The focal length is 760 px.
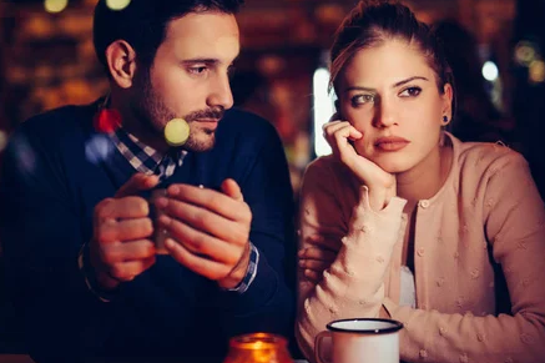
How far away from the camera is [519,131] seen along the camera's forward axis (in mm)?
2053

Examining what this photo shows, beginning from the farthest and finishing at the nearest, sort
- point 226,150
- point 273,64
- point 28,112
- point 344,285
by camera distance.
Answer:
1. point 273,64
2. point 28,112
3. point 226,150
4. point 344,285

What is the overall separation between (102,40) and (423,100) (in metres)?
0.62

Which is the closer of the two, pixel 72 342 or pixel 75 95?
pixel 72 342

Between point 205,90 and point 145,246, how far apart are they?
340 millimetres

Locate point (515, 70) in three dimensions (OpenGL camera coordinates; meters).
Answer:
(0.69, 0.32, -2.19)

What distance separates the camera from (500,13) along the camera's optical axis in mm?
4661

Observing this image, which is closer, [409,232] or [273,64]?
[409,232]

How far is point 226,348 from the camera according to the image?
1.48m

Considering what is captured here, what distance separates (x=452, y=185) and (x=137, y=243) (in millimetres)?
587

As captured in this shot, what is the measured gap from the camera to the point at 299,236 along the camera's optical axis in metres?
1.40

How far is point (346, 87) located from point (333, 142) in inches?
3.9

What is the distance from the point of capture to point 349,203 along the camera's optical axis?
54.8 inches

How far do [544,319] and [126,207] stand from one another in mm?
692

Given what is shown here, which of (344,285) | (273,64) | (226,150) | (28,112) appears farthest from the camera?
(273,64)

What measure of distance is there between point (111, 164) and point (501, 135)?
0.77 m

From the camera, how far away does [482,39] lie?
4.55m

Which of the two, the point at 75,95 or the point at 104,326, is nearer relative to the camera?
the point at 104,326

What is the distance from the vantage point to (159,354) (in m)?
1.47

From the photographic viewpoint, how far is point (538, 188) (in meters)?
1.45

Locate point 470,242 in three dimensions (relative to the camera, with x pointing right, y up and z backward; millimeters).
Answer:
(346, -107, -1340)

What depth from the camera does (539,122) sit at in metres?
2.05

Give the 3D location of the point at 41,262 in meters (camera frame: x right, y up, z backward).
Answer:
(-0.42, -0.15, -1.37)
